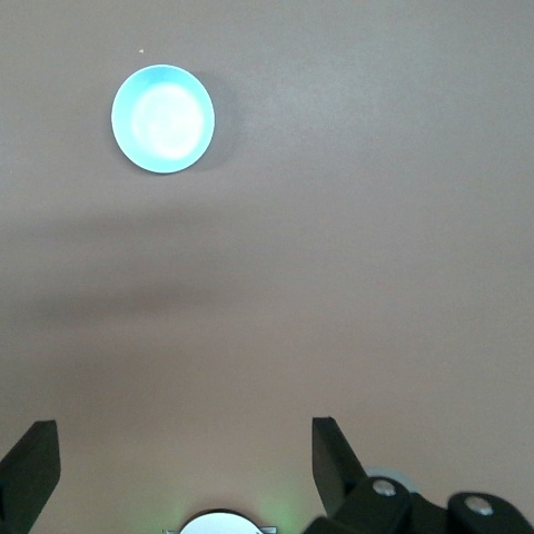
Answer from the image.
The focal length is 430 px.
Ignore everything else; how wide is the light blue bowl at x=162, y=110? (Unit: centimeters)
I'd say 12.4cm.
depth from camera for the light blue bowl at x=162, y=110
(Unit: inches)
Approximately 21.0in.
